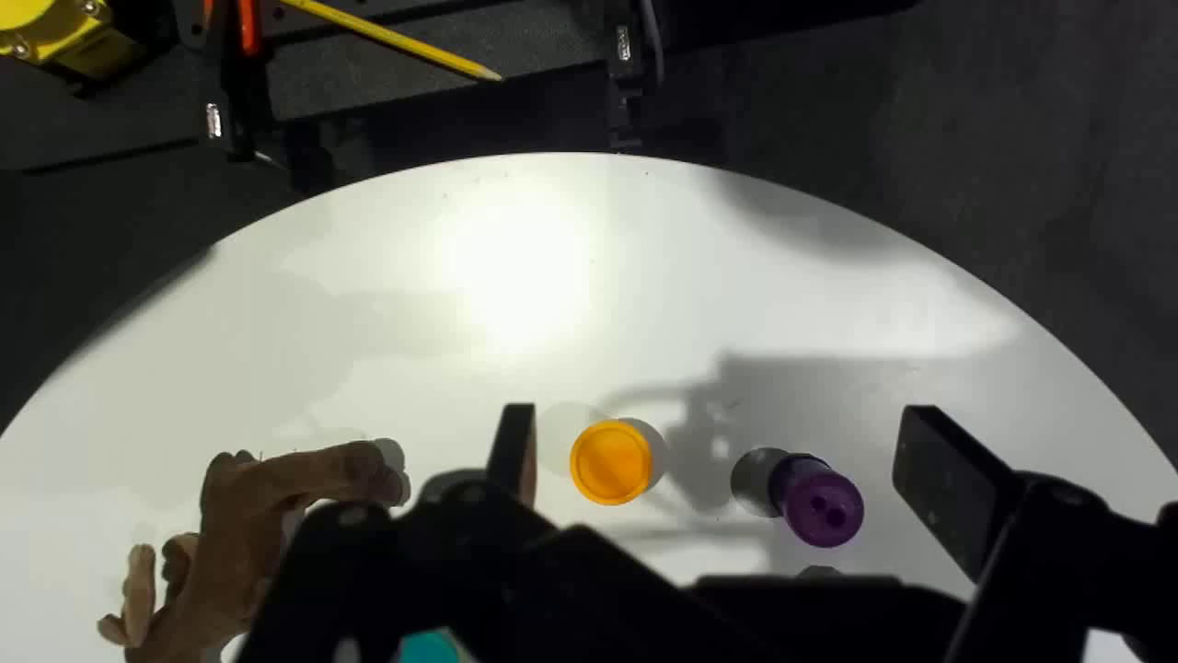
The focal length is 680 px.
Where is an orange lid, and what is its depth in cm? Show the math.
Pixel: (611, 461)
Edges: (611, 420), (611, 504)
Size in the image = 504 - 420 = 84 px
Physical size ≈ 5.0 cm
Distance from the camera = focal length * physical size / size in the image = 680 * 5.0 / 84 = 40.5 cm
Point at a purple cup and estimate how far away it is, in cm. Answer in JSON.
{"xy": [819, 506], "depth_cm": 40.2}
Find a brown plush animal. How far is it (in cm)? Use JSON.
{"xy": [235, 542], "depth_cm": 42.5}
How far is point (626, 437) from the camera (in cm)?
40.0
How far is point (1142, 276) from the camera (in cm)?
114.3
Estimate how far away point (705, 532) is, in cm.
46.3
